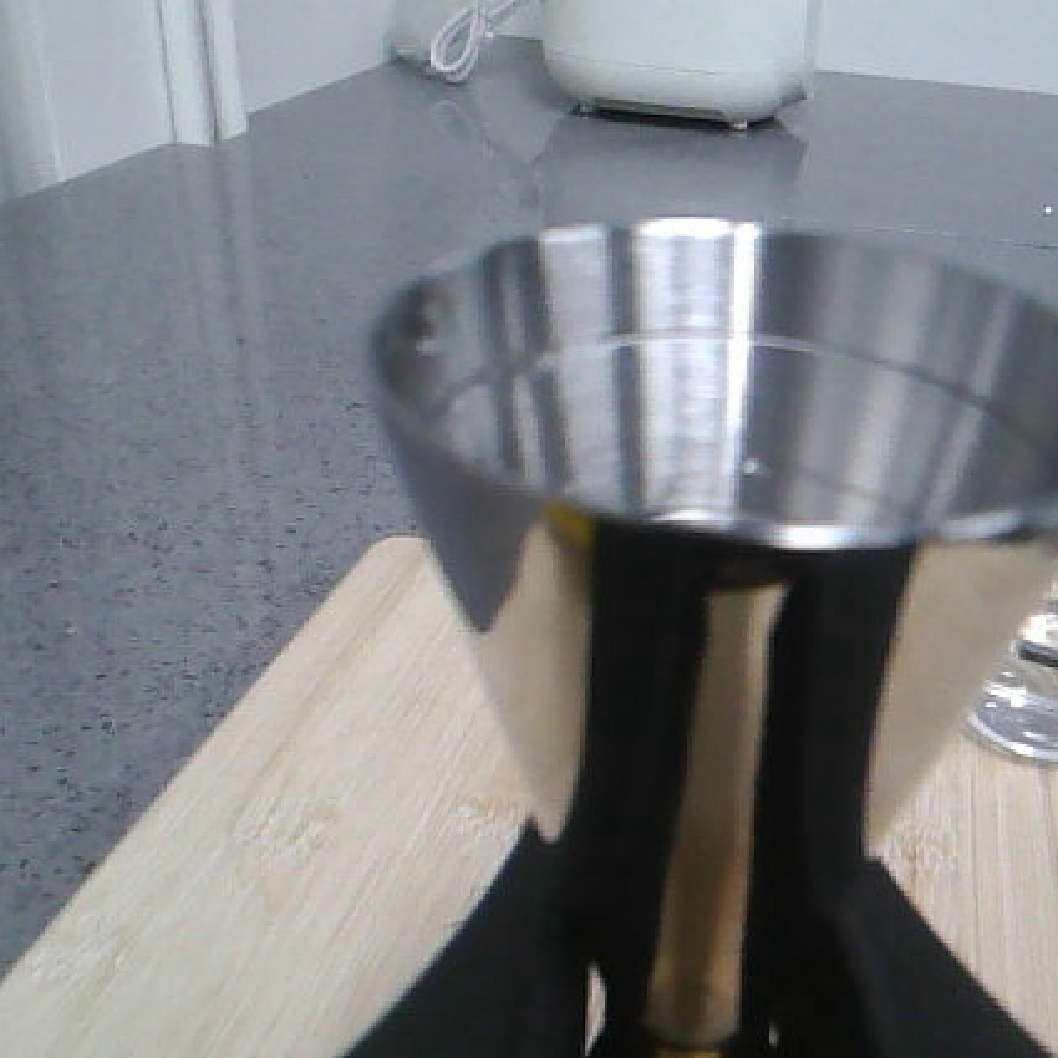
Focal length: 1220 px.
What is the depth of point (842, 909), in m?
0.09
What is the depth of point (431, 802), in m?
0.25
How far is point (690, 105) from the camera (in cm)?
92.2
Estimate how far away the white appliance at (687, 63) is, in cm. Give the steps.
True size ~ 20.1 cm
Edge pixels: (548, 63), (812, 63)
Apparent size = 812 - 548 = 264 px
Distance from the camera = focal length * true size / apparent size = 1220 * 20.1 / 264 = 92.9 cm
